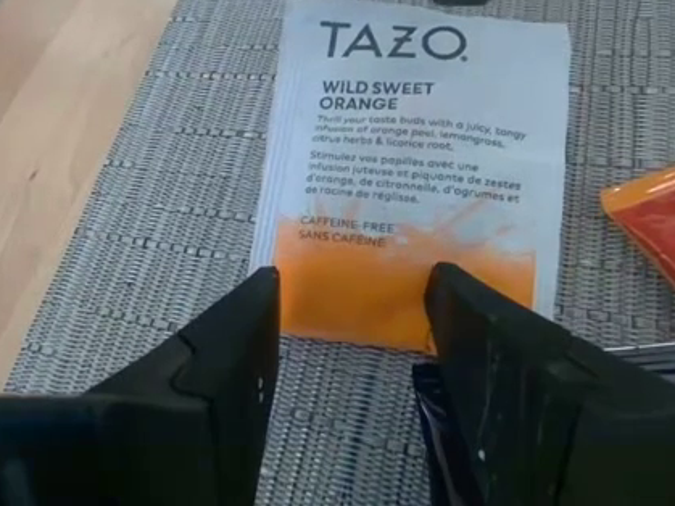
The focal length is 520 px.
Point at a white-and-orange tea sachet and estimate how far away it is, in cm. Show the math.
Location: (416, 139)
Edge pixels: (394, 349), (434, 10)
Size in the image = √((434 − 394)² + (349 − 10)²) = 341 px
Real size ≈ 7.5 cm
Depth = focal length × real size / size in the image = 520 × 7.5 / 341 = 11.4 cm
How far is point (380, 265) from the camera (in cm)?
10.3
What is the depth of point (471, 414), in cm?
8.9
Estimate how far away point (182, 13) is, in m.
0.18
